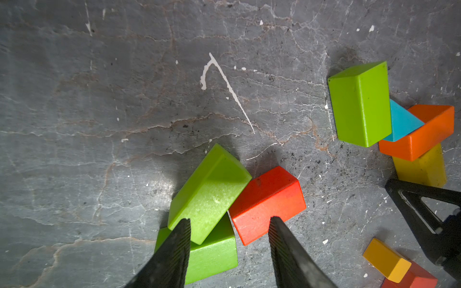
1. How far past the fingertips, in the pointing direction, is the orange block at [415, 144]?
7.2cm in the pointing direction.
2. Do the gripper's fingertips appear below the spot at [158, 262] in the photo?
No.
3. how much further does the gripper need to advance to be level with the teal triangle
7.2cm or so.
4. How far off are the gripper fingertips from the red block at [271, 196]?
4.4cm in a straight line.
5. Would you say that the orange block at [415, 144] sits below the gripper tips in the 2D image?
No.
